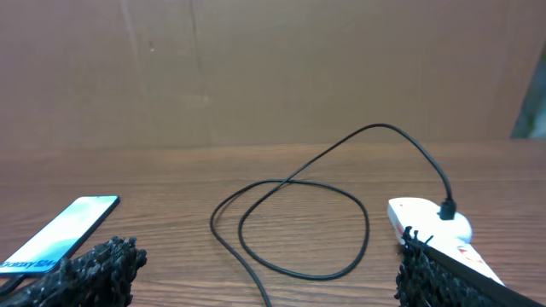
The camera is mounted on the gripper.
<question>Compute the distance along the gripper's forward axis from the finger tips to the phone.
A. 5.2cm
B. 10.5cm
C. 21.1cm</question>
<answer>C</answer>
